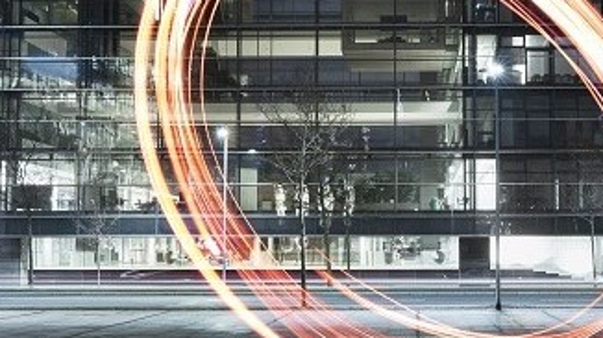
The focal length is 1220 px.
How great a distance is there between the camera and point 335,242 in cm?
7895

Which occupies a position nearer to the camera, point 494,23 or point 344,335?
point 344,335

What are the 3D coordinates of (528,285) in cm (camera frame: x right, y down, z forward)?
(1196, 615, 6371)

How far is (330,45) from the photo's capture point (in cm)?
7932

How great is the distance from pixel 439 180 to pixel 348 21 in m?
11.9

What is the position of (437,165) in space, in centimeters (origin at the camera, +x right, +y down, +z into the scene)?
(879, -24, 7830)

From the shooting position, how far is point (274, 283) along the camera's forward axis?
221 ft

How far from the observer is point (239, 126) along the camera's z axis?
79.0 metres

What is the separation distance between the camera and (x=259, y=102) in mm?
78645

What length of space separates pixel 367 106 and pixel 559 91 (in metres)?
12.6

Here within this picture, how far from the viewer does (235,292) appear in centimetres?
5652

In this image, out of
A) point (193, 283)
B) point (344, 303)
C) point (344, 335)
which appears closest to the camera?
point (344, 335)

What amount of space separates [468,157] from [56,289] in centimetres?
2864

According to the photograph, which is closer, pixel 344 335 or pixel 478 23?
pixel 344 335

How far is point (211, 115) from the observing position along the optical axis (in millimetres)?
79474

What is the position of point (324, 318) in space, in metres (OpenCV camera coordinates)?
(0.71, 4.56, 37.14)

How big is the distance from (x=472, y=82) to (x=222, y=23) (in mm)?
16710

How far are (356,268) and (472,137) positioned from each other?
11383mm

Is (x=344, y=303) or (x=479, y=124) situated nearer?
(x=344, y=303)

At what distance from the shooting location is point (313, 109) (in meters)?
73.4

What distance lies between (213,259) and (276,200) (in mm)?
5689

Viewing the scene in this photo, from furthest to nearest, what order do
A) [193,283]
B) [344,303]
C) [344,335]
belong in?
[193,283], [344,303], [344,335]

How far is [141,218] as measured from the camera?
79.0m
